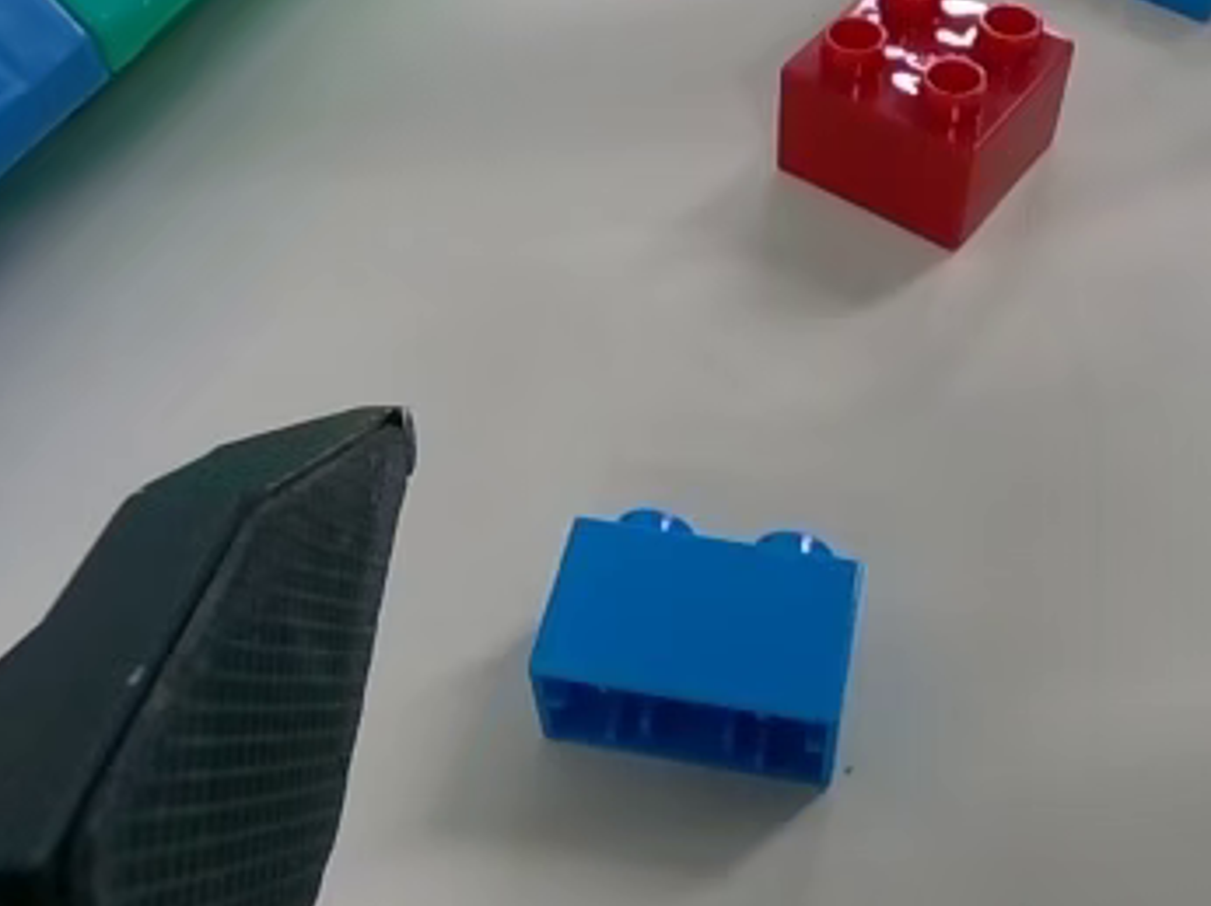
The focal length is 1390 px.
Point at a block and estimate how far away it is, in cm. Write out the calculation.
Pixel: (701, 652)
Opposite edges: (542, 613), (849, 667)
Size in pixels = √((849 − 542)² + (667 − 613)²) = 312 px
Physical size ≈ 3.2 cm
Depth = focal length × physical size / size in pixels = 1390 × 3.2 / 312 = 14.3 cm
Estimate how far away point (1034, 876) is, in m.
0.141
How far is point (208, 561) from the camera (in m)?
0.070
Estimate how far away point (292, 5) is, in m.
0.234
